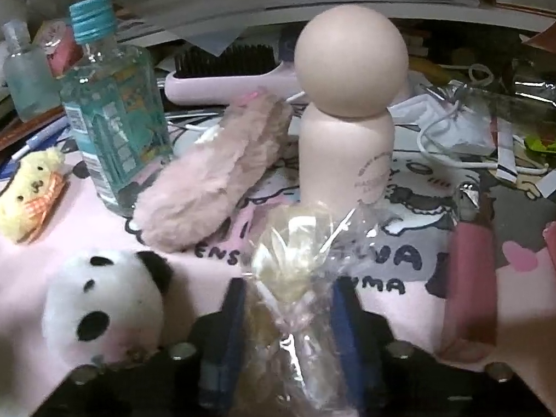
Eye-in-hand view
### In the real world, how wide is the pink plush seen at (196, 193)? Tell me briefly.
Somewhere near 3.1 cm.

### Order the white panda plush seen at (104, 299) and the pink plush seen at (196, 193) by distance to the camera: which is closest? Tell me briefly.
The nearer one is the white panda plush.

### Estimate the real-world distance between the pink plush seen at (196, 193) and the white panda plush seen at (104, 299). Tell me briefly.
~5.3 cm

